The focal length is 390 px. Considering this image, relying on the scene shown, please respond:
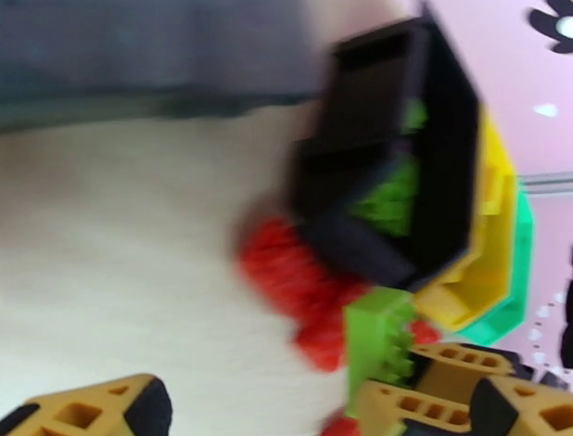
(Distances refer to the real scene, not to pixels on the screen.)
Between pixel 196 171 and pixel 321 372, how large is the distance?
0.523ft

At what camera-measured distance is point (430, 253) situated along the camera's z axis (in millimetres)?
265

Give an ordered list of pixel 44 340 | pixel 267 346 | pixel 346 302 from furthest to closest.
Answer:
1. pixel 346 302
2. pixel 267 346
3. pixel 44 340

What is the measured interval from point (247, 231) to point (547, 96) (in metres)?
0.473

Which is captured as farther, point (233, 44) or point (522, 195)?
point (522, 195)

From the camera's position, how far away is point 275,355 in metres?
0.227

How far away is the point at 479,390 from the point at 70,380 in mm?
161

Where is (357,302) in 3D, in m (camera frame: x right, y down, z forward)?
(0.032, 0.039, 0.174)

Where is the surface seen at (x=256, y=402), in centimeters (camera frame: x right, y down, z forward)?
(-2.0, 11.0, 21.4)

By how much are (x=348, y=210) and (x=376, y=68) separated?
0.105 m

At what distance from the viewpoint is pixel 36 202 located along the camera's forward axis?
137mm

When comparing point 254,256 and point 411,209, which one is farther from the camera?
point 411,209

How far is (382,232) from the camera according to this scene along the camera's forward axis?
27.2 centimetres

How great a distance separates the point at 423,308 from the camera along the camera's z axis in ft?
0.956

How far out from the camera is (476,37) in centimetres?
37.6

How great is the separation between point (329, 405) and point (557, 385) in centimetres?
16.4

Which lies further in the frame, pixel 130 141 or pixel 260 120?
pixel 260 120

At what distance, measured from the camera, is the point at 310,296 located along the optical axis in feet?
0.728

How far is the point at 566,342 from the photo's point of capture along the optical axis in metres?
0.104

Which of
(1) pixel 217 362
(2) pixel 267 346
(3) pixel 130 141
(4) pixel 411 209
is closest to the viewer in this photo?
(3) pixel 130 141

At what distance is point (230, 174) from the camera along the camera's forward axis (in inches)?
8.27

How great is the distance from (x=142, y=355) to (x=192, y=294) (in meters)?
0.042

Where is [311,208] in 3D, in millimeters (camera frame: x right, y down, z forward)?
(13, -5, 213)
